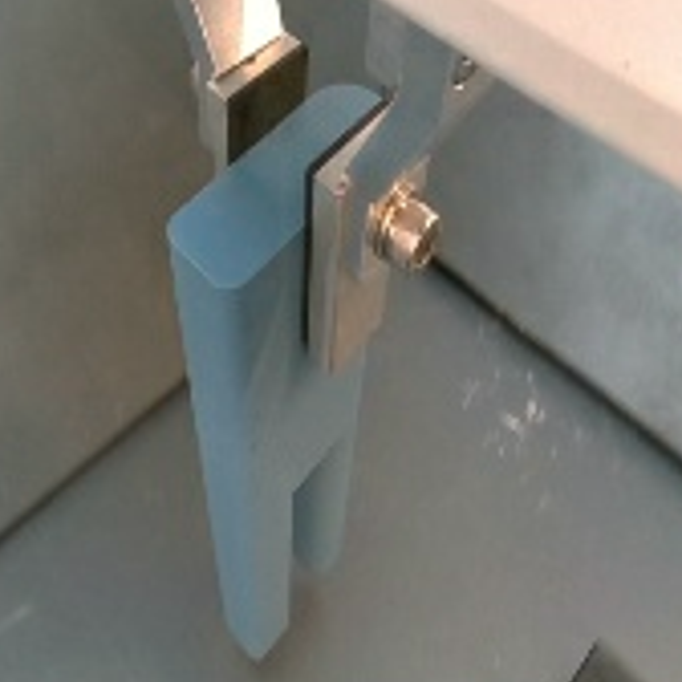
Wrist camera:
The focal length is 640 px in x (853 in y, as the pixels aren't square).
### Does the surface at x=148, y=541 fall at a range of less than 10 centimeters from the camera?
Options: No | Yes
No

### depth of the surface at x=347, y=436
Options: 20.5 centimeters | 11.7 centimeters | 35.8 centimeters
20.5 centimeters

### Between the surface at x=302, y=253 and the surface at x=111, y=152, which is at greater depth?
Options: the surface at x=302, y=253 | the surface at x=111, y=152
the surface at x=111, y=152

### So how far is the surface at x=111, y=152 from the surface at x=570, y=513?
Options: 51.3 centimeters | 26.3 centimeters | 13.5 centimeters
26.3 centimeters

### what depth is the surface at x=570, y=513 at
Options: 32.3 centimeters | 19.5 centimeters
32.3 centimeters

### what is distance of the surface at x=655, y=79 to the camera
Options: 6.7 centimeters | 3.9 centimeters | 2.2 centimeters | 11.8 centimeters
6.7 centimeters

